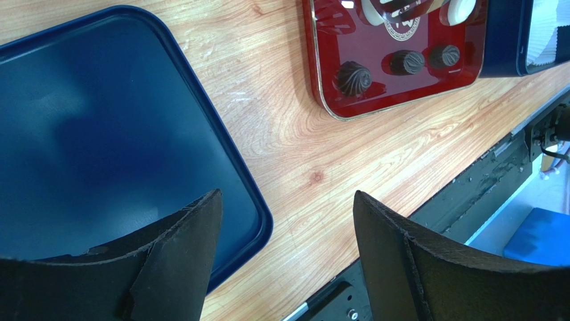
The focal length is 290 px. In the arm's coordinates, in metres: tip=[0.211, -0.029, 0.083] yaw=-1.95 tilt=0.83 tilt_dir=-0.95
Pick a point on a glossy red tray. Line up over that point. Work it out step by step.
Glossy red tray: pixel (343, 39)
Where the gripper would land: (234, 169)
Offset right in the image ~ 0.100 m
Offset up in the image ~ 0.103 m
Image right, in the arm's axes = (cos(yaw), sin(yaw)) = (cos(-1.95), sin(-1.95)) = (-0.370, -0.929)
Image up, in the arm's axes = (-sin(yaw), cos(yaw)) = (0.929, -0.370)
Move = offset right * image right + offset up * image up = 0.100 * (-0.370, -0.929) + 0.103 * (0.929, -0.370) = (0.059, -0.131) m
Target = tip + move = (0.211, -0.029) + (0.059, -0.131) = (0.270, -0.160) m
Length of the move = sqrt(0.059**2 + (-0.131)**2) = 0.144 m
Already lined up (within 0.02 m)? 0.144 >= 0.02, so no
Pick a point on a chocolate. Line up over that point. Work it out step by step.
Chocolate: pixel (355, 77)
Where the gripper would land: (234, 169)
Offset right in the image ~ 0.104 m
Offset up in the image ~ 0.072 m
Image right, in the arm's axes = (cos(yaw), sin(yaw)) = (cos(-1.95), sin(-1.95)) = (-0.370, -0.929)
Image up, in the arm's axes = (-sin(yaw), cos(yaw)) = (0.929, -0.370)
Move = offset right * image right + offset up * image up = 0.104 * (-0.370, -0.929) + 0.072 * (0.929, -0.370) = (0.028, -0.123) m
Target = tip + move = (0.211, -0.029) + (0.028, -0.123) = (0.239, -0.152) m
Length of the move = sqrt(0.028**2 + (-0.123)**2) = 0.126 m
Already lined up (within 0.02 m)? 0.126 >= 0.02, so no
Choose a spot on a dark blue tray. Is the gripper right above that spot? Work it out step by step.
Dark blue tray: pixel (117, 147)
Where the gripper would land: (234, 169)
Offset right in the image ~ -0.074 m
Offset up in the image ~ 0.022 m
Image right, in the arm's axes = (cos(yaw), sin(yaw)) = (cos(-1.95), sin(-1.95)) = (-0.370, -0.929)
Image up, in the arm's axes = (-sin(yaw), cos(yaw)) = (0.929, -0.370)
Move = offset right * image right + offset up * image up = -0.074 * (-0.370, -0.929) + 0.022 * (0.929, -0.370) = (0.048, 0.061) m
Target = tip + move = (0.211, -0.029) + (0.048, 0.061) = (0.259, 0.032) m
Length of the move = sqrt(0.048**2 + 0.061**2) = 0.078 m
Lined up (within 0.02 m)? 0.078 >= 0.02, so no
